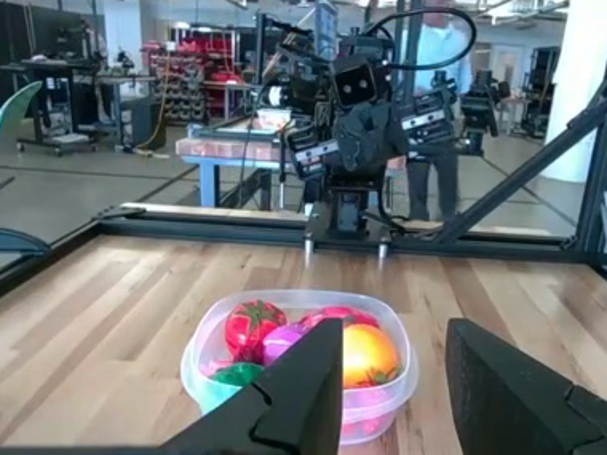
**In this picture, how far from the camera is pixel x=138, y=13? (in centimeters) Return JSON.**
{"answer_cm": 488.9}

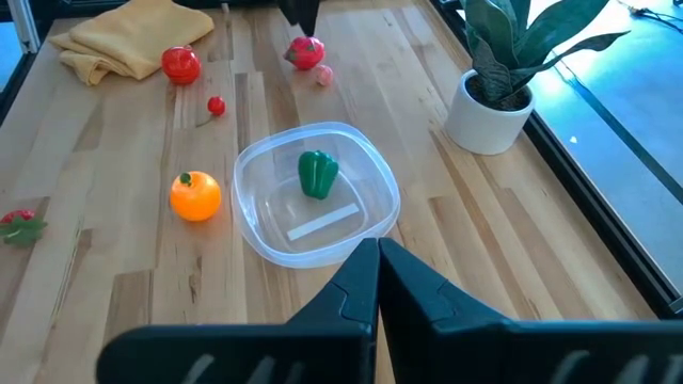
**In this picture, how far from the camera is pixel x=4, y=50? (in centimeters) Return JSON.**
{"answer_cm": 56.8}

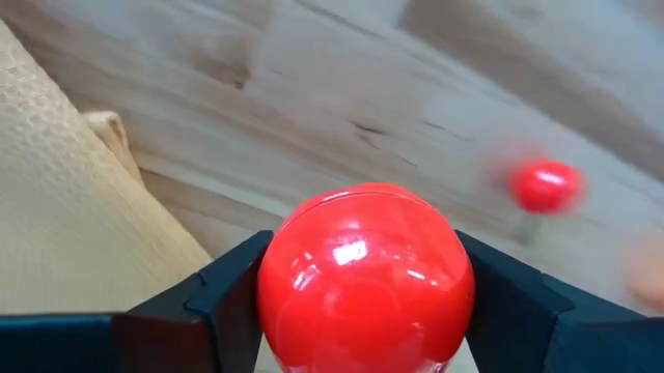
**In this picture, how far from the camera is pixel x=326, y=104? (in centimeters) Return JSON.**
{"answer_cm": 12.3}

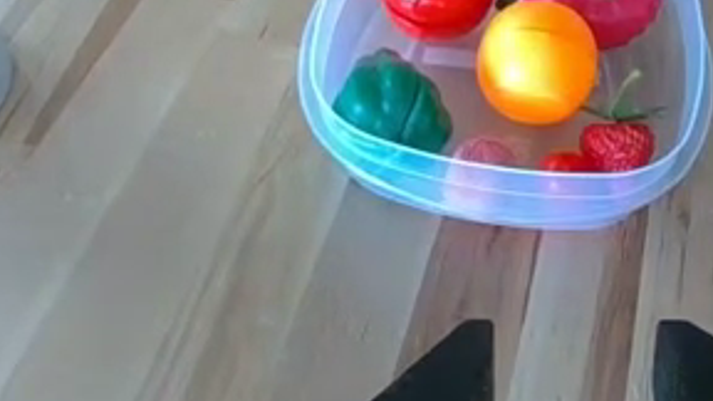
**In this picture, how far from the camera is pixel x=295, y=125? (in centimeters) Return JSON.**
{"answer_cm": 36.4}

